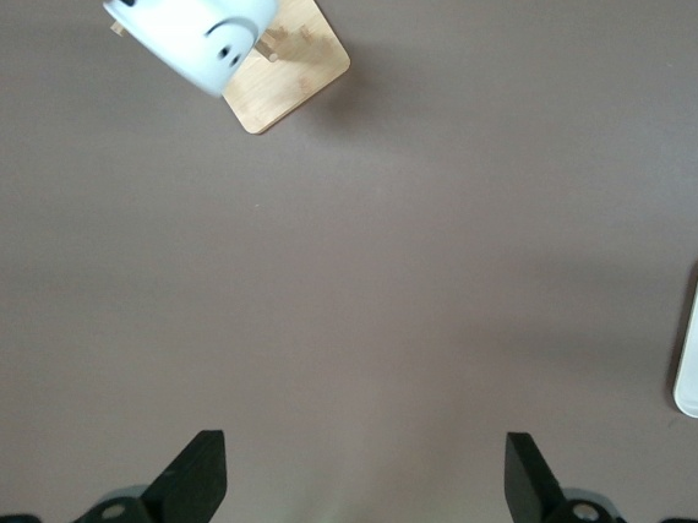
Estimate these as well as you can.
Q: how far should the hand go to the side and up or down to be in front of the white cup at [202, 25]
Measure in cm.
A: 12.1 centimetres left and 22.0 centimetres up.
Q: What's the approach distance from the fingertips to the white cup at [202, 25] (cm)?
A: 17.5 centimetres.
